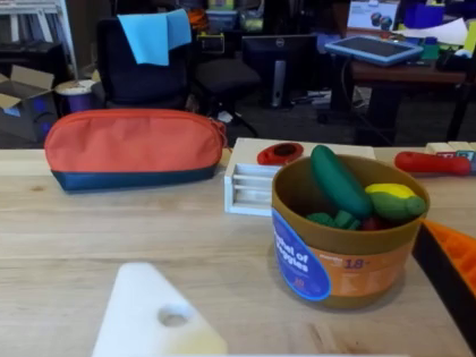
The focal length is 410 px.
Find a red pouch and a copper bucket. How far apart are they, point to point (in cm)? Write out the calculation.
Red pouch: at (133, 145), depth ~ 54.7 cm
Copper bucket: at (348, 243), depth ~ 32.8 cm
Offset across the image ~ 24.7 cm
Depth offset = 54.7 - 32.8 = 21.9 cm
Straight-line distance = sqrt(offset across the image**2 + depth offset**2) = sqrt(24.7**2 + 21.9**2) = 33.0 cm
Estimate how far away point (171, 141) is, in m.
0.551
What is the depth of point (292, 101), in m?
3.289
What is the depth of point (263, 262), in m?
0.443
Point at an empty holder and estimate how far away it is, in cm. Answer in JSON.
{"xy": [247, 190], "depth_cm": 51.5}
